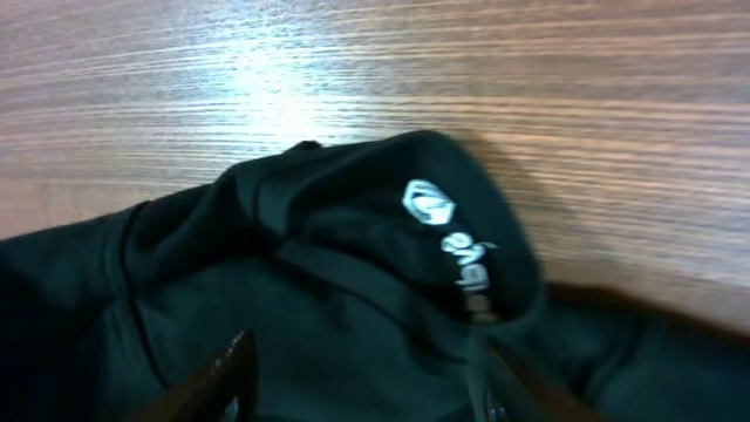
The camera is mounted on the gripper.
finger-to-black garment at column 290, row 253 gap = 7.7 cm
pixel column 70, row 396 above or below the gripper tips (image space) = below
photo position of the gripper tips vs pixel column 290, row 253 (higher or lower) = lower
